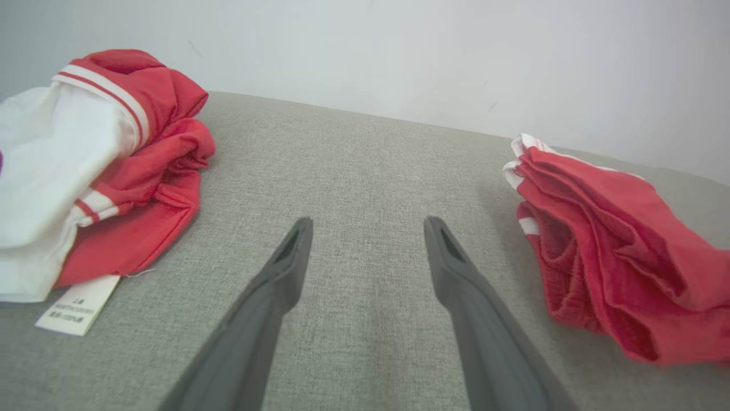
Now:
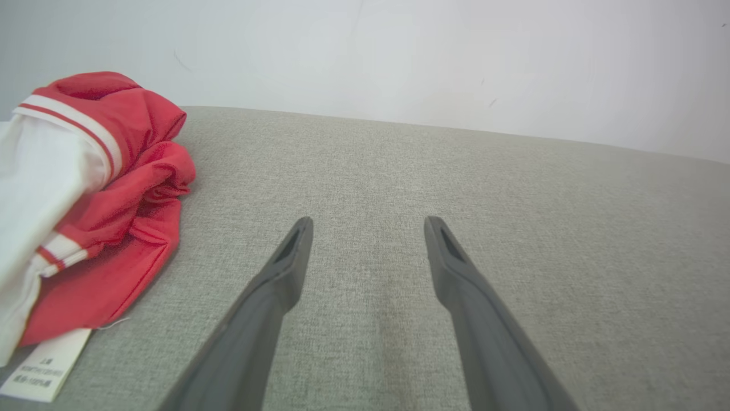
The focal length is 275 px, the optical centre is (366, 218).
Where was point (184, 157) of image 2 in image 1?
[205, 133]
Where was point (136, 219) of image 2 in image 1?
[160, 185]
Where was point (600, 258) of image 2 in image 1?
hidden
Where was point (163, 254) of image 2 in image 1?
[187, 216]
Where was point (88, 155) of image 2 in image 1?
[121, 123]
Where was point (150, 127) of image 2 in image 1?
[176, 103]
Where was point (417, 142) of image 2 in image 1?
[419, 137]
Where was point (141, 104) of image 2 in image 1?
[168, 81]
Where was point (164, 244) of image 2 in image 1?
[187, 208]
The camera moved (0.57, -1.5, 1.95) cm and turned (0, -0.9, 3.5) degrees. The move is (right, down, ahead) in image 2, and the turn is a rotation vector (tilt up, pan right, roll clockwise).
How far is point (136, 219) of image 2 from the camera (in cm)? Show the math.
Same point in image 1: (160, 185)
Lens distortion: too large to triangulate
Depth by eye ≈ 16.9 cm
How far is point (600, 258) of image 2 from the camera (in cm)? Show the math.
Same point in image 1: hidden, so can't triangulate
Depth by eye ≈ 19.8 cm
